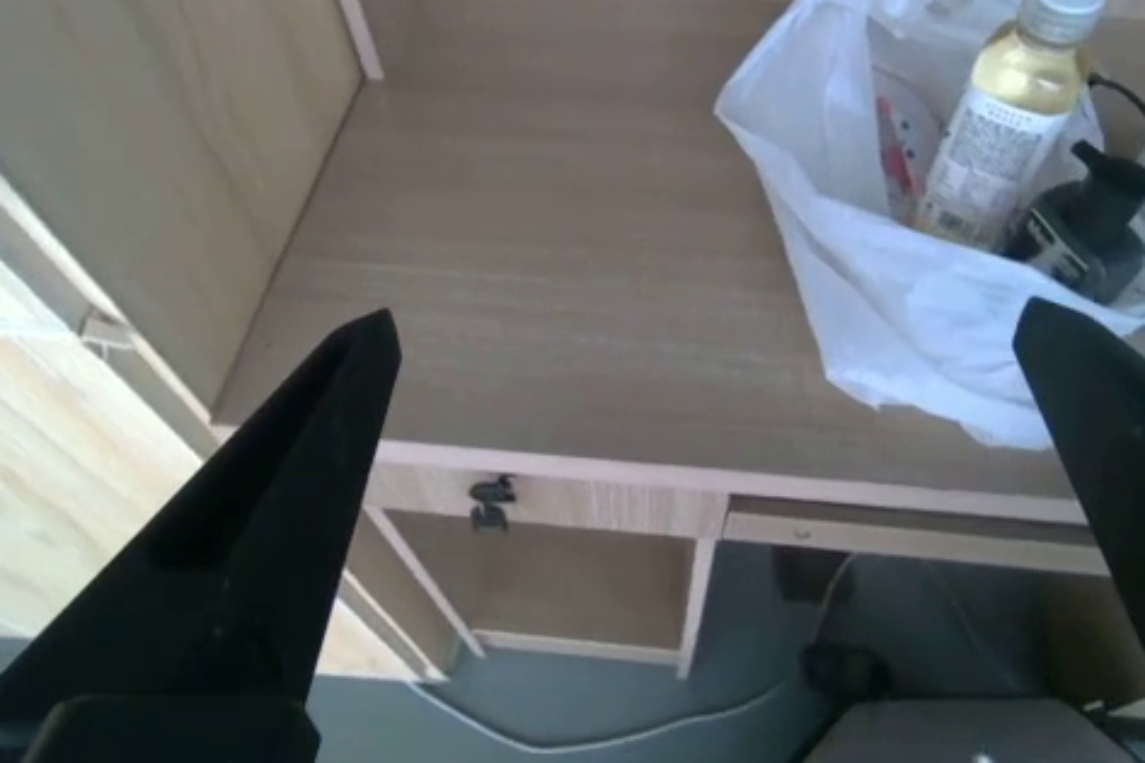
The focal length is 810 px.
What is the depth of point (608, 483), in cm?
52.7
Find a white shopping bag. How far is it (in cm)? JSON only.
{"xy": [911, 299], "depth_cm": 44.4}
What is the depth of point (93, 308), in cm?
39.8
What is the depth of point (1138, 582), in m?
0.099
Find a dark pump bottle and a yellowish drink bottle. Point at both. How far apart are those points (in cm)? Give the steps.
Dark pump bottle: at (1073, 238), depth ≈ 44.2 cm
Yellowish drink bottle: at (1025, 88), depth ≈ 45.3 cm
Difference in the image plane ≈ 8.9 cm
Depth difference = 45.3 - 44.2 = 1.1 cm
Distance = sqrt(difference in the image plane^2 + depth difference^2) = sqrt(8.9^2 + 1.1^2) = 9.0 cm
